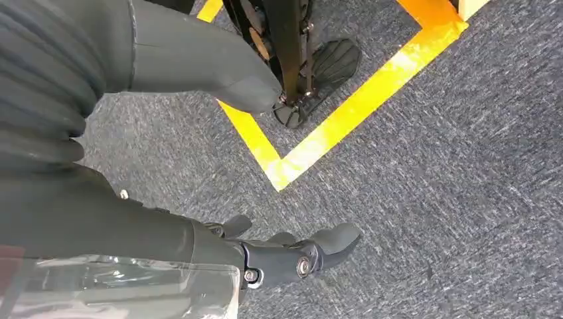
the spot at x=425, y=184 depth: 56cm
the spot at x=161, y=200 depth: 95cm
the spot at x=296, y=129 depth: 71cm
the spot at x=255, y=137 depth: 77cm
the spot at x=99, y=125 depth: 115cm
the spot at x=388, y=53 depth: 60cm
